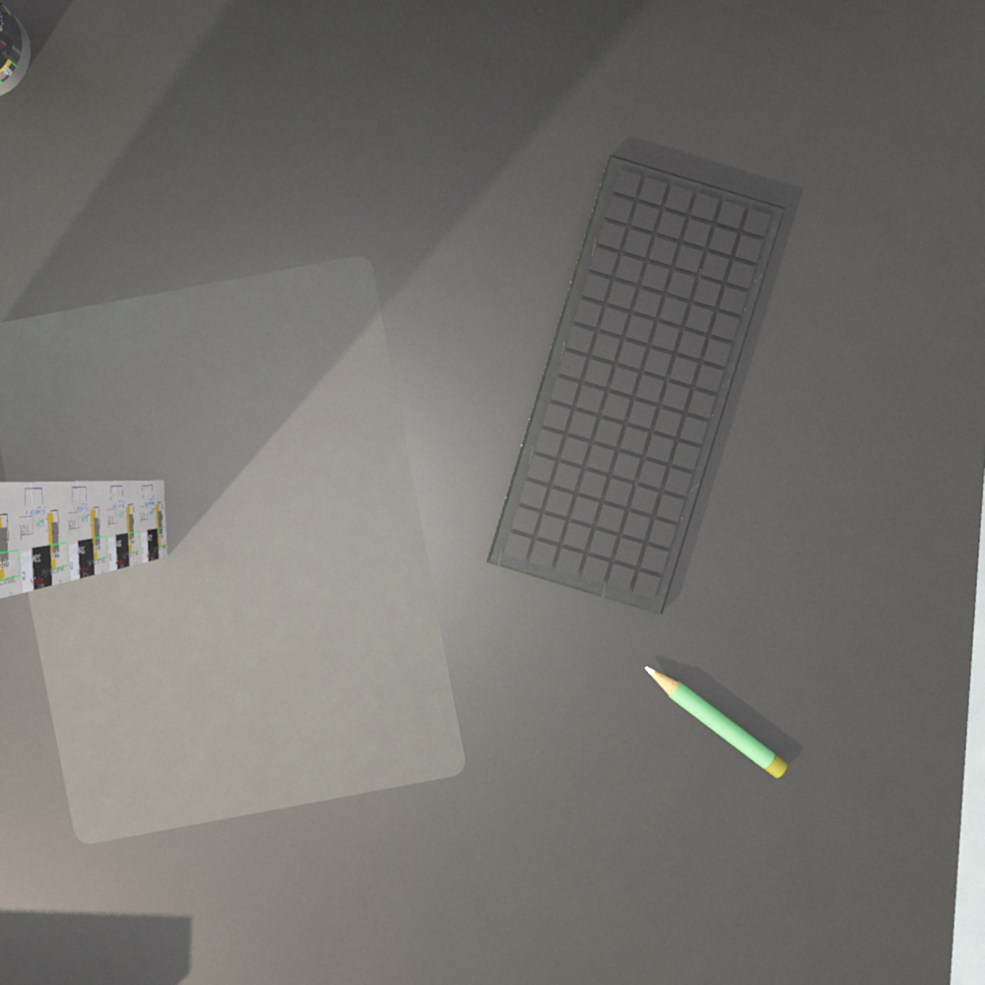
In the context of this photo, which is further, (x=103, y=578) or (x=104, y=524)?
(x=103, y=578)

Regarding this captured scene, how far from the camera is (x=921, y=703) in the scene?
2.732 ft

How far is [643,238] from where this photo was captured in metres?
0.811

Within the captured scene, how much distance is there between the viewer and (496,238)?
0.828 m

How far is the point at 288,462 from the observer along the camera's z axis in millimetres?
830

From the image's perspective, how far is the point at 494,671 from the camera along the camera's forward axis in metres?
0.832

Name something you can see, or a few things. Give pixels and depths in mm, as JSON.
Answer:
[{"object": "marker", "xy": [721, 724], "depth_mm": 820}]

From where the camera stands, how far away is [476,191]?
0.827 m

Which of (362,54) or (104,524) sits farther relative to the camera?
(362,54)

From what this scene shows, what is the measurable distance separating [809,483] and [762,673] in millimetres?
141

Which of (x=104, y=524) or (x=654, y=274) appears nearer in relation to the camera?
(x=104, y=524)

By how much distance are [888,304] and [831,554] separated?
183 mm

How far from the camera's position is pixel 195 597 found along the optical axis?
2.727ft

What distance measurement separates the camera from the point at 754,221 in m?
0.811

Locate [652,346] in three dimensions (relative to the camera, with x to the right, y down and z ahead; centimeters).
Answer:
(11.3, -10.3, 81.5)

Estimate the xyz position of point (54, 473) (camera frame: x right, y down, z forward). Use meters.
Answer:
(-0.314, -0.014, 0.830)

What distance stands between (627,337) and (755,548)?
0.177 m

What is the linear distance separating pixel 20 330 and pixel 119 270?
0.083m
